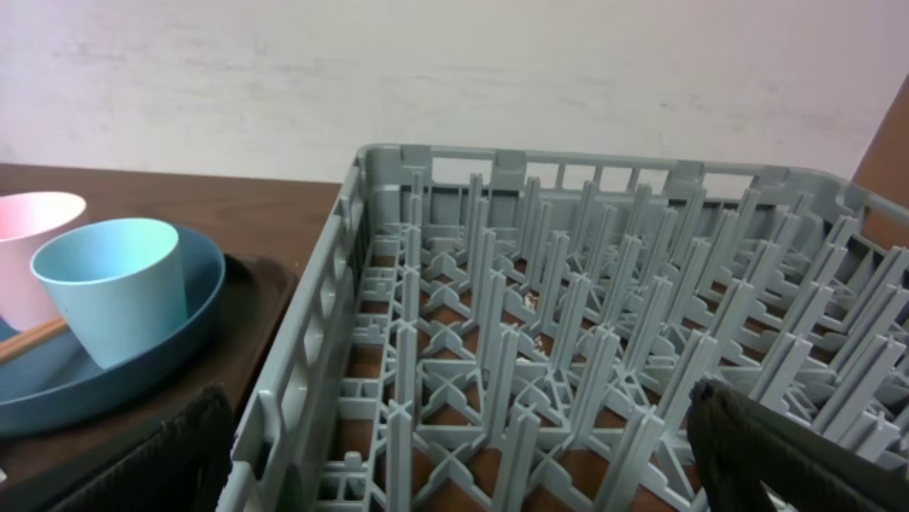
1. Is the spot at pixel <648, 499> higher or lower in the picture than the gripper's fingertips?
lower
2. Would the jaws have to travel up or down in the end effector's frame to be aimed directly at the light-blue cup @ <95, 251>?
down
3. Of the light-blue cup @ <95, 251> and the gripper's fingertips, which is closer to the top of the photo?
the light-blue cup @ <95, 251>
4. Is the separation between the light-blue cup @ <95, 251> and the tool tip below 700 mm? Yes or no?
yes
